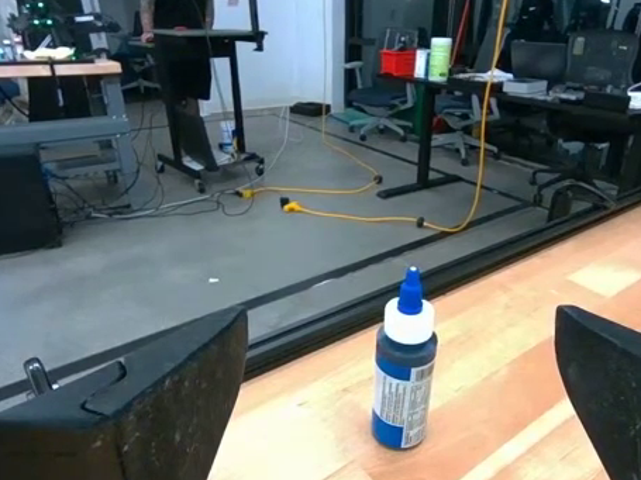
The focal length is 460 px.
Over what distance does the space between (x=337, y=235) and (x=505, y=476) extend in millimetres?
2173

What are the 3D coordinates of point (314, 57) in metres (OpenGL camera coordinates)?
(-0.046, 1.880, -4.738)

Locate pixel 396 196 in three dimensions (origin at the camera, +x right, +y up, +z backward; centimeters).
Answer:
(49.9, 28.3, -294.1)

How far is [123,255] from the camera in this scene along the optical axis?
225.6 centimetres

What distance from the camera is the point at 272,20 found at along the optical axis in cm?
447.3

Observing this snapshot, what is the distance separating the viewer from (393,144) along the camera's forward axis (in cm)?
404.3

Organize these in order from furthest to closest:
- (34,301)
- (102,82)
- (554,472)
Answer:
(102,82) > (34,301) > (554,472)

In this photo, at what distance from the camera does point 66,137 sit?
2.407 meters

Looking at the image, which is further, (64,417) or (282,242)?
(282,242)

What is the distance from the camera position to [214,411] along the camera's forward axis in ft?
0.293

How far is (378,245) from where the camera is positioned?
2313mm

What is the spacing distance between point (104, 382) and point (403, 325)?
0.189 meters

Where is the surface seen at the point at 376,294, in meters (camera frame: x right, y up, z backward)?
(0.051, -0.049, -0.400)

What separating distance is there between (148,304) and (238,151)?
151.5 cm

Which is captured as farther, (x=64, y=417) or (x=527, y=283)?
(x=527, y=283)

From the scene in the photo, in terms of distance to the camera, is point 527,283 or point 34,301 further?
point 34,301

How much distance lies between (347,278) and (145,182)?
1.774 meters

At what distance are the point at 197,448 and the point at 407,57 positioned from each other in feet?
8.992

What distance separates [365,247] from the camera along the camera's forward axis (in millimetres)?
2299

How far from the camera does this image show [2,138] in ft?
7.505

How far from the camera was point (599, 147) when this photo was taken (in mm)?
3233

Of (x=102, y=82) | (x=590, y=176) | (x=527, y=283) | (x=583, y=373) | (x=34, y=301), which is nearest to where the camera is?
(x=583, y=373)

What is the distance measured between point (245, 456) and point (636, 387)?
247mm
